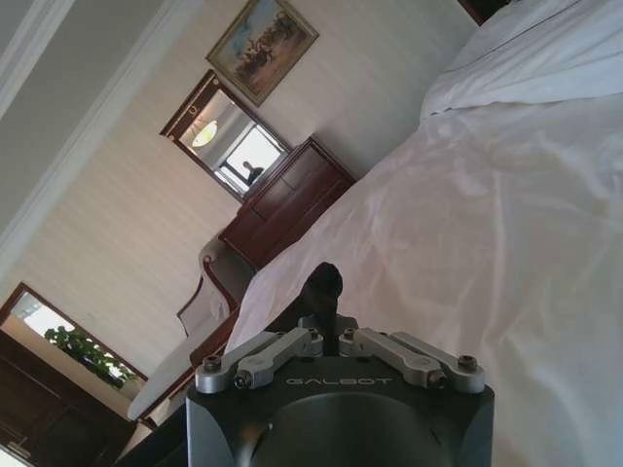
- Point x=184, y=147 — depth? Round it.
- 3.4 m.
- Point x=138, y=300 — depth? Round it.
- 4.0 m.
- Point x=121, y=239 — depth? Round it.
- 3.8 m.
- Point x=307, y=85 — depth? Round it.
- 3.2 m.
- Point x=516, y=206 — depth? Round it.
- 0.5 m.
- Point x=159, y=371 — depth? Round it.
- 3.9 m.
